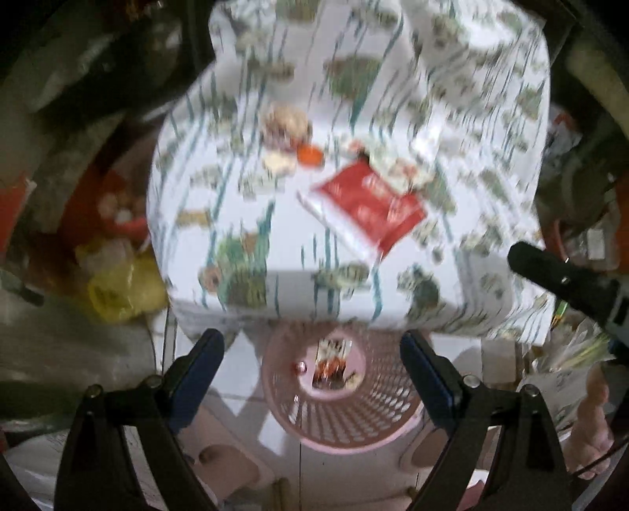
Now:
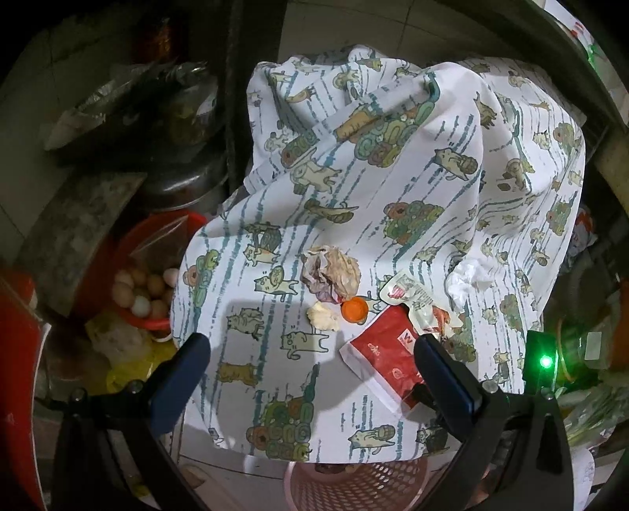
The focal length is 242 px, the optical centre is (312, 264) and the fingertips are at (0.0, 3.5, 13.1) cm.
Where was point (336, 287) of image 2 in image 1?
[287, 132]
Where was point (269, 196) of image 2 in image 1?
[218, 65]
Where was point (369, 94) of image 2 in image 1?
out of view
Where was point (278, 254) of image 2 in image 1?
[236, 122]
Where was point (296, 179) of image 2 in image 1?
[236, 45]
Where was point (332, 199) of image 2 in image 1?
[269, 54]
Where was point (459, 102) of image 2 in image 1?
out of view
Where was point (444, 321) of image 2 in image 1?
[412, 174]
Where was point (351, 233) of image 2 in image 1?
[301, 97]
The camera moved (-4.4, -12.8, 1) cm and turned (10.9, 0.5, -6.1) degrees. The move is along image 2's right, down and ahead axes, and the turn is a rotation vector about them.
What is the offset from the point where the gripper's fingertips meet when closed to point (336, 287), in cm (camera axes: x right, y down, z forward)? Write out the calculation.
Match in image 1: (287, 132)
Lens distortion: too large to triangulate
Depth ≈ 25.6 cm
Right of the camera = (x − centre x) × depth / focal length = (336 − 312) × 25.6 / 242 = 2.5 cm
Down from the camera = (y − centre y) × depth / focal length = (287 − 264) × 25.6 / 242 = 2.4 cm
From the fingertips = (right, down, depth) − fingertips = (2.5, 2.4, 25.6) − (0.0, 3.5, 13.1) = (2.5, -1.1, 12.5) cm
Would closing now pinch that exact spot? no
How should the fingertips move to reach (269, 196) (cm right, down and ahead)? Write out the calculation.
Match in image 1: (218, 65)
Lens distortion: too large to triangulate
Depth ≈ 20.8 cm
Right of the camera ≈ -3.8 cm
Down from the camera ≈ -6.1 cm
From the fingertips = (right, down, depth) − fingertips = (-3.8, -6.1, 20.8) − (0.0, 3.5, 13.1) = (-3.8, -9.6, 7.7) cm
Would closing now pinch that exact spot? no
